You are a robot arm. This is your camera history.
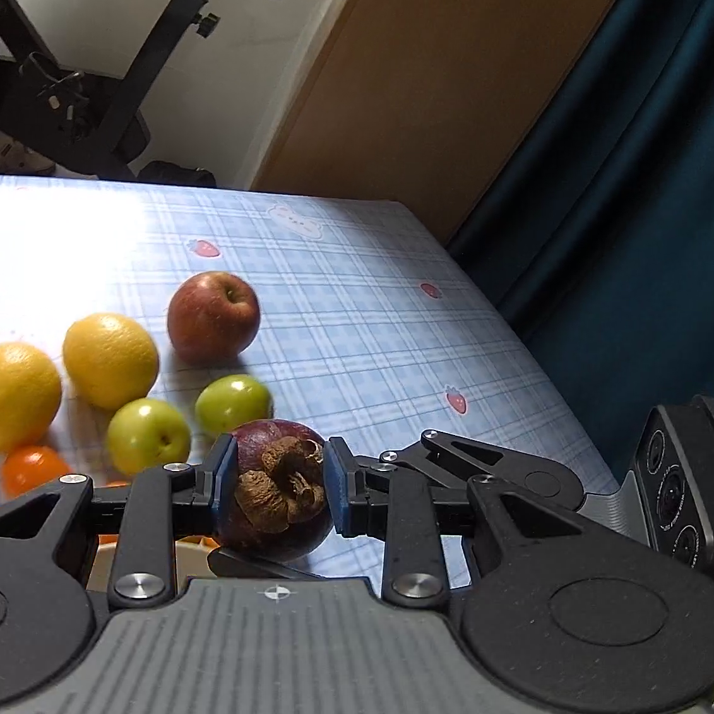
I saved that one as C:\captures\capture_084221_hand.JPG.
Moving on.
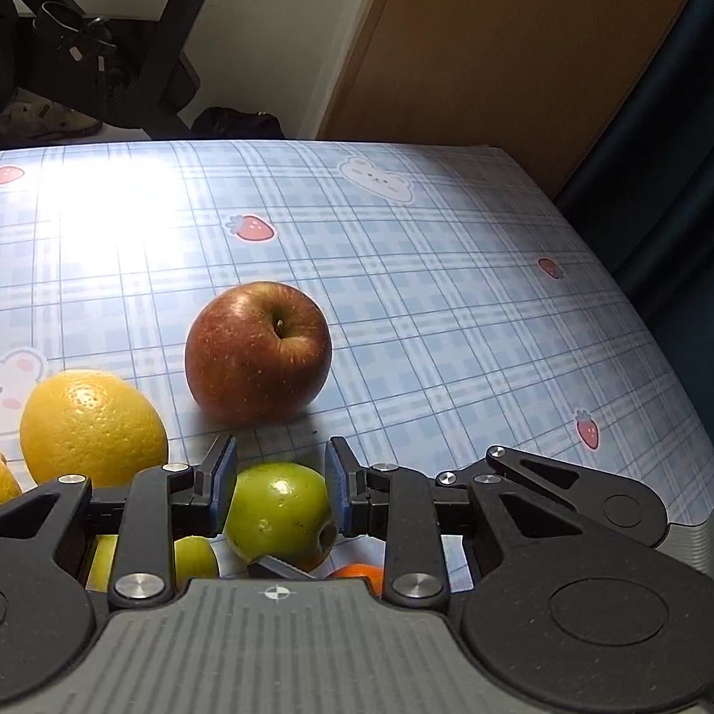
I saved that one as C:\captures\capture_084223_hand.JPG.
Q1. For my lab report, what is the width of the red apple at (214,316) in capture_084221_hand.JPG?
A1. It's about 61 millimeters across.

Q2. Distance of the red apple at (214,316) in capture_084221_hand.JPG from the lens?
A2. Roughly 292 millimeters.

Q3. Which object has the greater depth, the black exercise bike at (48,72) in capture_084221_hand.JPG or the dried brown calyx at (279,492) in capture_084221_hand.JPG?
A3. Farther: the black exercise bike

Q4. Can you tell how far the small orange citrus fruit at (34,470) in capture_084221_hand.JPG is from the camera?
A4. Close to 196 millimeters.

